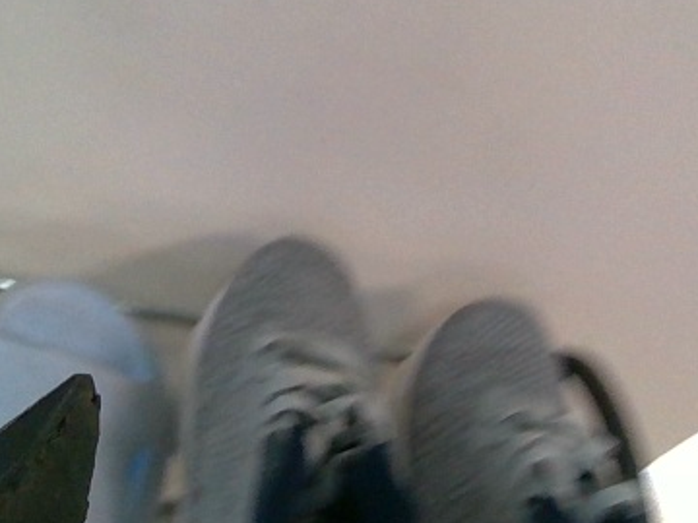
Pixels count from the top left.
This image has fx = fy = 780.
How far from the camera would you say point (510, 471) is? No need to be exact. 33 centimetres
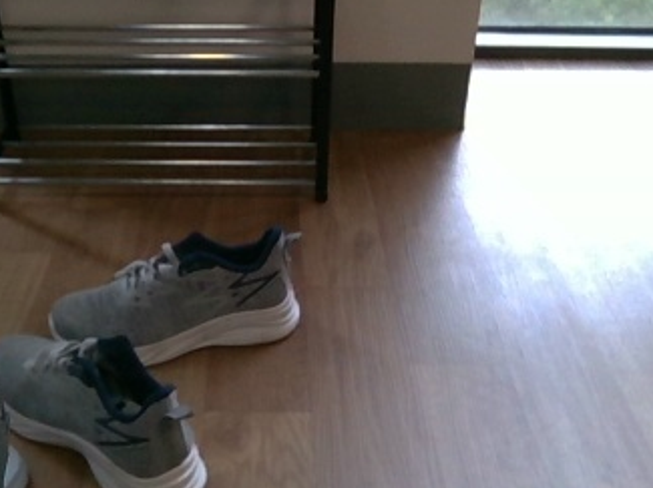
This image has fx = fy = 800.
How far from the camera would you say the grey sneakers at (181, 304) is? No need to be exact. 78 centimetres
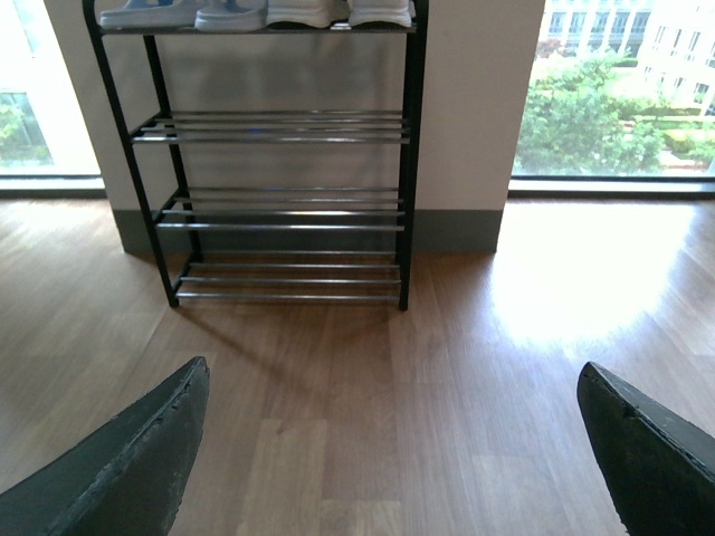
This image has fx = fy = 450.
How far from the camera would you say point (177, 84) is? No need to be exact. 93 centimetres
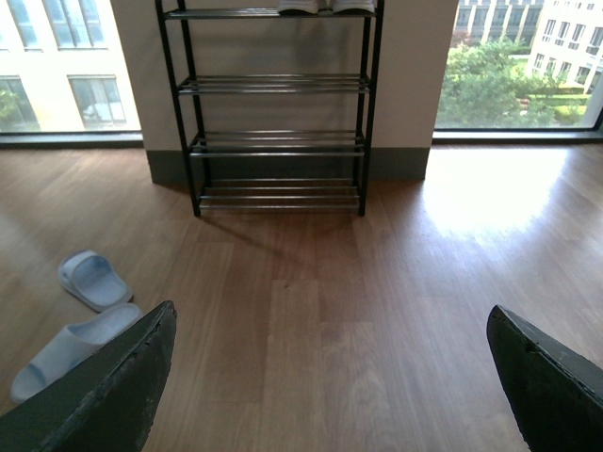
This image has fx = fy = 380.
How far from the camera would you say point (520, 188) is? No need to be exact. 126 centimetres
